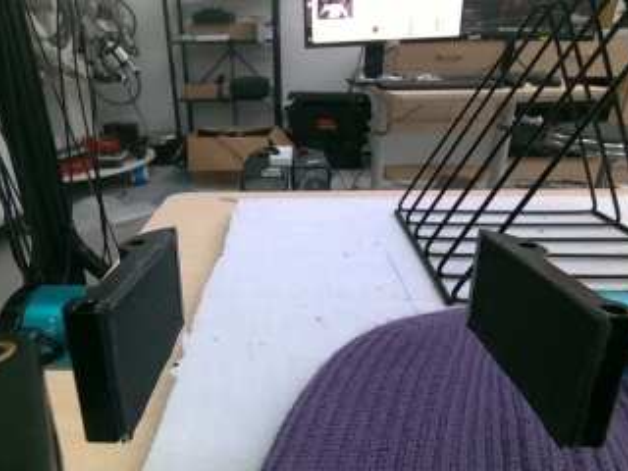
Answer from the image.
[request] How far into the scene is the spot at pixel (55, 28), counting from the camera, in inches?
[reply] ~86.1 inches
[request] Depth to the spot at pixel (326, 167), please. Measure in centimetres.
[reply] ~176.0 centimetres
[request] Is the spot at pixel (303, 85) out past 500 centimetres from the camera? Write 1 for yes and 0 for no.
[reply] 0
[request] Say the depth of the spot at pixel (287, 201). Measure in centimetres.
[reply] ~45.2 centimetres
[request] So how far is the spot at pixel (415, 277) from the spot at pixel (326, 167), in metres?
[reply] ~1.484 metres
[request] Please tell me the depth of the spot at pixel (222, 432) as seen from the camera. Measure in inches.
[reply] ~7.2 inches
